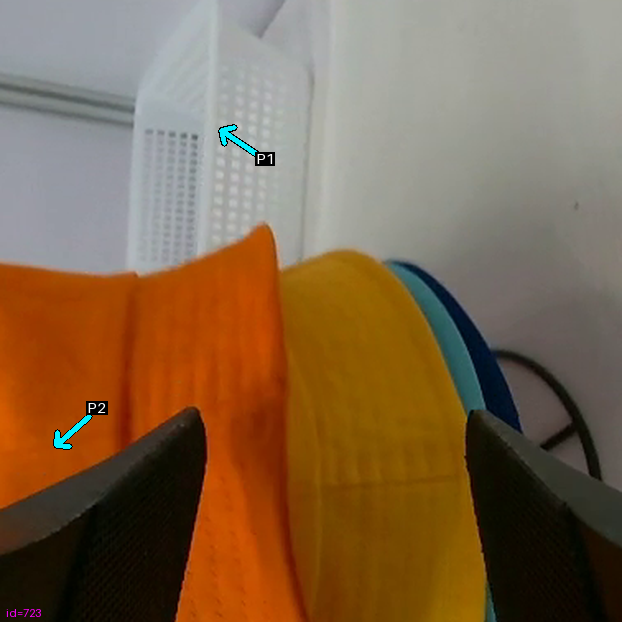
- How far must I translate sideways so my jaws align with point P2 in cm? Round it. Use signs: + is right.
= -7
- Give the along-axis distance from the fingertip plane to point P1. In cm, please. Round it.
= 37
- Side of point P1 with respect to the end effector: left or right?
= left
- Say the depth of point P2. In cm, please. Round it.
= 17
